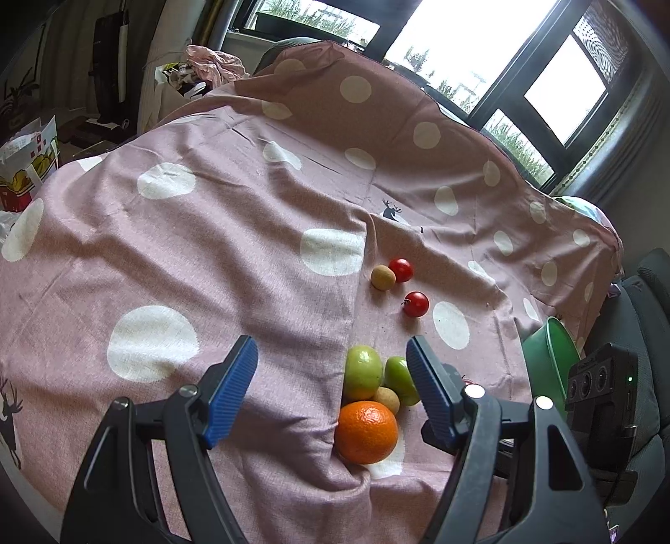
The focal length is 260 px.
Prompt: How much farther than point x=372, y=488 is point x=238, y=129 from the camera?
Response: 21.9 centimeters

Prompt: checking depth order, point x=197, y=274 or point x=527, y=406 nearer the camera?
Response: point x=527, y=406

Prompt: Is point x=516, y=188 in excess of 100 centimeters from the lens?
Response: no

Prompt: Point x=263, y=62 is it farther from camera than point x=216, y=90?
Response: yes

